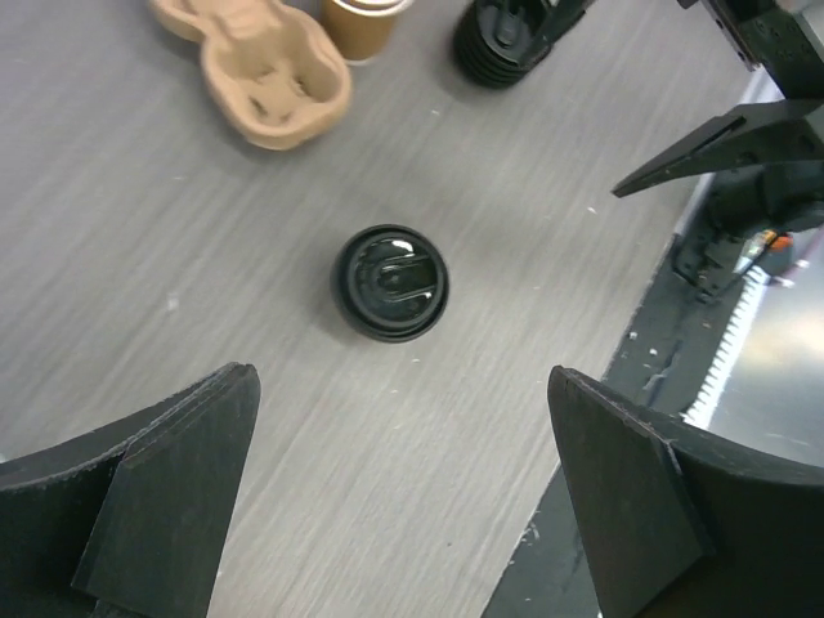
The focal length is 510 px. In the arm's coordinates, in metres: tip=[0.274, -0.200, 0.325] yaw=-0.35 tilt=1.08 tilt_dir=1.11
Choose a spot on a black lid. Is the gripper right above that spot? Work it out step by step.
Black lid: at (390, 280)
Spot straight below the gripper: (336, 397)
Error right in the image ~ 0.030 m
Error up in the image ~ 0.081 m
Image right, in the arm's axes = (cos(yaw), sin(yaw)) = (cos(-0.35), sin(-0.35)) = (0.939, -0.343)
Image up, in the arm's axes = (-sin(yaw), cos(yaw)) = (0.343, 0.939)
Move = error right * image right + error up * image up = 0.030 * (0.939, -0.343) + 0.081 * (0.343, 0.939) = (0.056, 0.066) m
Target = tip + move = (0.274, -0.200) + (0.056, 0.066) = (0.330, -0.134) m
Distance to move = sqrt(0.056**2 + 0.066**2) = 0.087 m
Lined up (within 0.02 m)? 0.087 >= 0.02, so no
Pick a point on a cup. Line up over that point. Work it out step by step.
Cup: at (358, 26)
Spot straight below the gripper: (336, 397)
Error right in the image ~ 0.006 m
Error up in the image ~ 0.308 m
Image right, in the arm's axes = (cos(yaw), sin(yaw)) = (cos(-0.35), sin(-0.35)) = (0.939, -0.343)
Image up, in the arm's axes = (-sin(yaw), cos(yaw)) = (0.343, 0.939)
Move = error right * image right + error up * image up = 0.006 * (0.939, -0.343) + 0.308 * (0.343, 0.939) = (0.111, 0.287) m
Target = tip + move = (0.274, -0.200) + (0.111, 0.287) = (0.385, 0.087) m
Distance to move = sqrt(0.111**2 + 0.287**2) = 0.308 m
Already lined up (within 0.02 m)? 0.308 >= 0.02, so no
